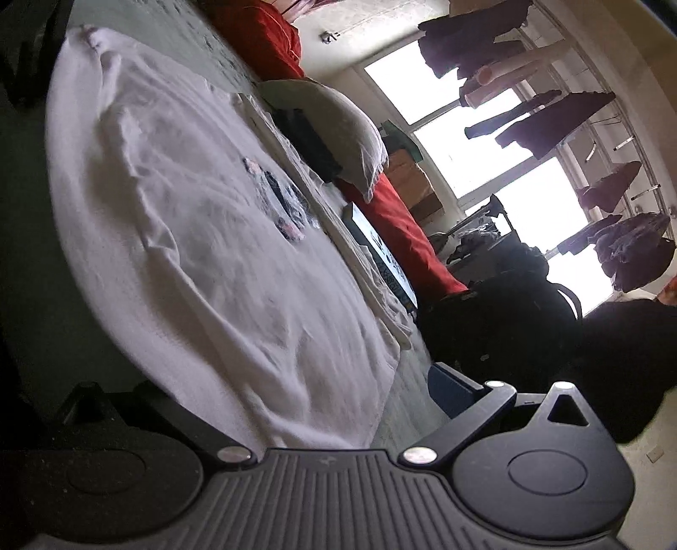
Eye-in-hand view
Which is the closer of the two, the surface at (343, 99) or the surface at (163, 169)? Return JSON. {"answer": "surface at (163, 169)"}
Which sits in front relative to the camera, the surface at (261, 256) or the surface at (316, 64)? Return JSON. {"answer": "surface at (261, 256)"}
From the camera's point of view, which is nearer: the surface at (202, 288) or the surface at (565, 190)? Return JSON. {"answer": "surface at (202, 288)"}
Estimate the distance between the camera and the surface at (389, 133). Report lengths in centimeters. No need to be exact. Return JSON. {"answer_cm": 199}
